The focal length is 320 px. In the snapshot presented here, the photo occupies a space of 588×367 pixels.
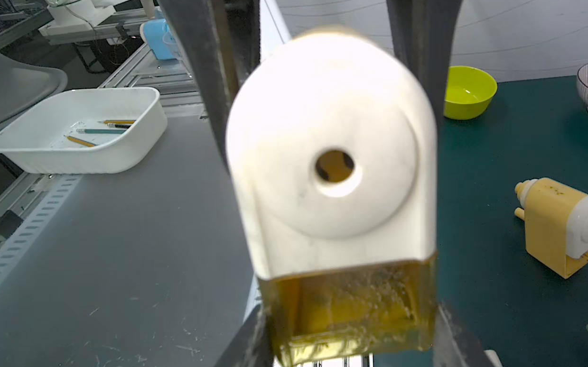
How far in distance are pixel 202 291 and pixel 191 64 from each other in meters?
0.375

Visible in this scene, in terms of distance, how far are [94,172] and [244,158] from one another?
0.614 m

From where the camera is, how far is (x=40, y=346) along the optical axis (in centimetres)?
42.1

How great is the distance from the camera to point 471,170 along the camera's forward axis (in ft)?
1.453

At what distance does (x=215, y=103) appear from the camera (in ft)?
0.274

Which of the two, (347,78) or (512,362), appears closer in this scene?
(347,78)

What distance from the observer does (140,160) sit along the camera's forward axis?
1.988 feet

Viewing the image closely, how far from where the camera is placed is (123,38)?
1094 millimetres

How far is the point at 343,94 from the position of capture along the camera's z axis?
62 mm

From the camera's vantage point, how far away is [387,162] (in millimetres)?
67

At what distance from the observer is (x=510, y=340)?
0.306 metres

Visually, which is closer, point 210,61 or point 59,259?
point 210,61

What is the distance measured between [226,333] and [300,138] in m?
0.355

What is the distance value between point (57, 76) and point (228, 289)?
0.956m

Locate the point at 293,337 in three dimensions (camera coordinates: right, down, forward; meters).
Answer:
(0.001, 0.037, 0.091)

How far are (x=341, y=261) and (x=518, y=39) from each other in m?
0.646

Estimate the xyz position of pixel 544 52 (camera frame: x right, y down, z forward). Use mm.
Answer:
(473, -230, 514)

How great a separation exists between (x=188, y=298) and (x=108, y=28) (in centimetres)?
101.3

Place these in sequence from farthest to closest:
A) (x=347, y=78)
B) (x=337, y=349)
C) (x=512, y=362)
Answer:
1. (x=512, y=362)
2. (x=337, y=349)
3. (x=347, y=78)

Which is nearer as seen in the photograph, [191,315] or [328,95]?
[328,95]

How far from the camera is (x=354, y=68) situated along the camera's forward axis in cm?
6.2

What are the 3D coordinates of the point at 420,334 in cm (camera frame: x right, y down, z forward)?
(3.4, 3.7, 8.6)

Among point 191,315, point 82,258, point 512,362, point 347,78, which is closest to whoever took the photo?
point 347,78
